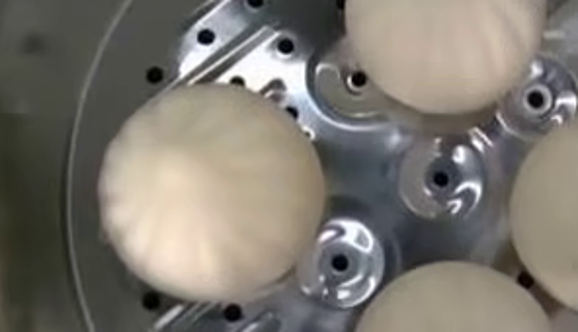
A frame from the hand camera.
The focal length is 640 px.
**Of point (x=487, y=45) and point (x=114, y=61), which has the smaller depth?**
Point (x=487, y=45).

**I'd like the distance from the camera to point (x=190, y=247). (in millimeters)**
Roughly 212 millimetres.

**How far off is point (x=563, y=319) from whoever took this picture? (in millimeters)**
Roughly 228 millimetres.

**Tell me how far it is between point (x=344, y=305) and point (x=563, y=319). (in millimeters)**
Roughly 85 millimetres.

**What depth does the camera see point (x=567, y=176) at? (in millimeters)**
Roughly 201 millimetres.

